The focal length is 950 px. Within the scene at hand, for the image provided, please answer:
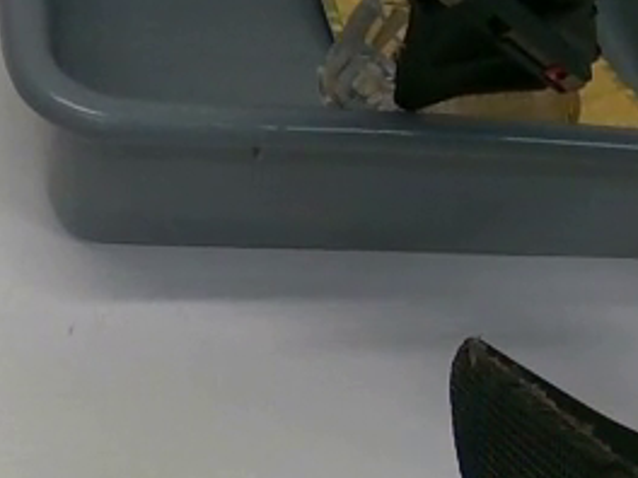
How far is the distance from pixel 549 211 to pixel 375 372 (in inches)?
5.27

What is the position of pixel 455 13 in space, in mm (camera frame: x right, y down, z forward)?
(49, -83, 359)

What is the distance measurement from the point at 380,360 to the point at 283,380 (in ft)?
0.198

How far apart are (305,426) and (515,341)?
0.493ft

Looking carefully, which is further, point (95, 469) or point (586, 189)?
point (586, 189)

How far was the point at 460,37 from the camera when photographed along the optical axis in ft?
1.278

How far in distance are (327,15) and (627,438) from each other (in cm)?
60.4

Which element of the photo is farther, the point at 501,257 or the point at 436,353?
the point at 501,257

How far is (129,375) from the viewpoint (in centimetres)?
48.9

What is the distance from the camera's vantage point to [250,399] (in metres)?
0.504

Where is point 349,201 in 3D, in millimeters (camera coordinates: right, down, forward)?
(14, -19, 497)

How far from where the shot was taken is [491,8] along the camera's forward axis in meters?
0.345

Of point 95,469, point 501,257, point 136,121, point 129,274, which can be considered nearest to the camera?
point 136,121

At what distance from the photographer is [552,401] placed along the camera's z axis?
0.116m

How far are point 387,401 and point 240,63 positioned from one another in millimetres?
248

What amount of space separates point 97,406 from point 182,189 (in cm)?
12.0

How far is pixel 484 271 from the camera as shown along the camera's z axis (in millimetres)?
606

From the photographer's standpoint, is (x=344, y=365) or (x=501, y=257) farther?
(x=501, y=257)

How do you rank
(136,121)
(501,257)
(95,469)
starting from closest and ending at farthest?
(136,121), (95,469), (501,257)

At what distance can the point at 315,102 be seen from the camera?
0.634 metres

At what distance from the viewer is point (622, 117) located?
698 millimetres

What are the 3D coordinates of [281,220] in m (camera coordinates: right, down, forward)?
(-0.021, -0.010, 0.514)

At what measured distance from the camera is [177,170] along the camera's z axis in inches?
17.45
